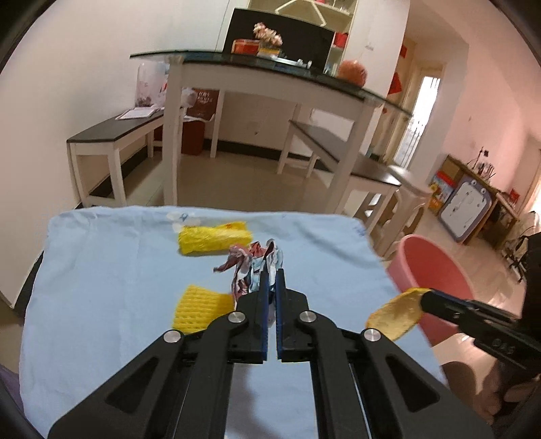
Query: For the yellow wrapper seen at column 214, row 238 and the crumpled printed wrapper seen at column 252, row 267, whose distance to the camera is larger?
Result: the yellow wrapper
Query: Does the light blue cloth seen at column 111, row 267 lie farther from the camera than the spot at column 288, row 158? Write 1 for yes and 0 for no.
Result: 0
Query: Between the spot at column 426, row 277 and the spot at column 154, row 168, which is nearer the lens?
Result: the spot at column 426, row 277
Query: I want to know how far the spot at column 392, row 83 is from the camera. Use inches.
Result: ~89.7 inches
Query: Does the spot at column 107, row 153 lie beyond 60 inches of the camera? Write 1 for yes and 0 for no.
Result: 0
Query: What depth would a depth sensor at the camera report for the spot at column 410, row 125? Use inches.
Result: ~97.1 inches
